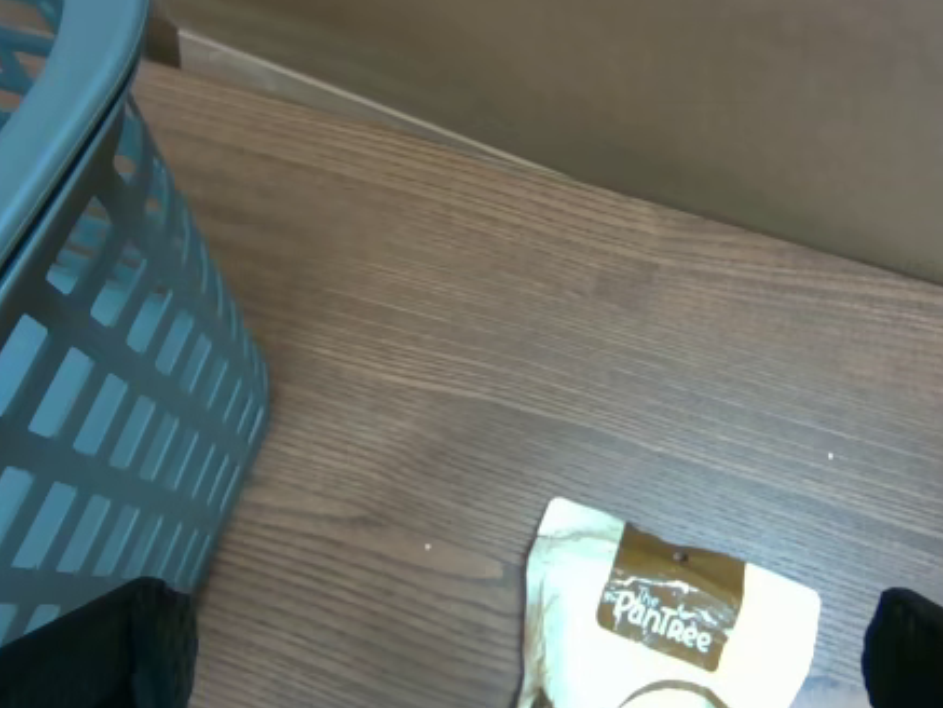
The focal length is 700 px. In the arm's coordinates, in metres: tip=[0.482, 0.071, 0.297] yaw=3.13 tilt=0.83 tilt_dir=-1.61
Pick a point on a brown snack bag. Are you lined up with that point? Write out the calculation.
Brown snack bag: pixel (672, 631)
Where the gripper would land if it went straight down: (501, 643)
Gap right in the image ≈ 0.087 m
Gap up in the image ≈ 0.006 m
Image right, in the arm's axes = (cos(yaw), sin(yaw)) = (cos(3.13), sin(3.13)) = (-1.000, 0.012)
Image up, in the arm's axes = (-sin(yaw), cos(yaw)) = (-0.012, -1.000)
Move = gap right * image right + gap up * image up = 0.087 * (-1.000, 0.012) + 0.006 * (-0.012, -1.000) = (-0.087, -0.005) m
New position = tip + move = (0.482, 0.071) + (-0.087, -0.005) = (0.395, 0.066) m
Distance to move = sqrt((-0.087)^2 + (-0.005)^2) = 0.087 m
Lined up (within 0.02 m)? 0.087 >= 0.02, so no
